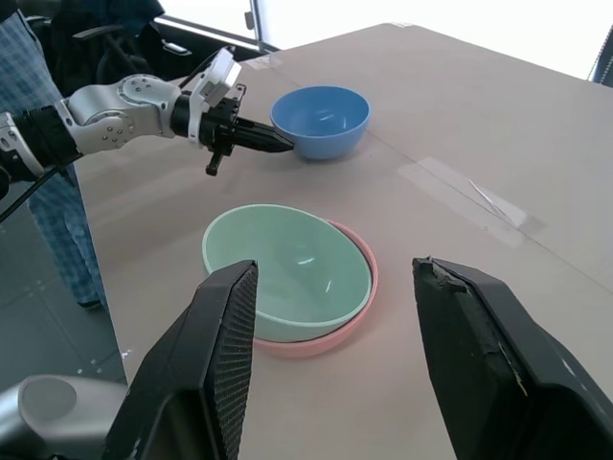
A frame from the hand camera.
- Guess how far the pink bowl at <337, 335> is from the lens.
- 26.0 centimetres
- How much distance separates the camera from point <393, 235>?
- 40.6 centimetres
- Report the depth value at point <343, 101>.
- 54.2 centimetres
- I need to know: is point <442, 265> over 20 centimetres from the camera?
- no
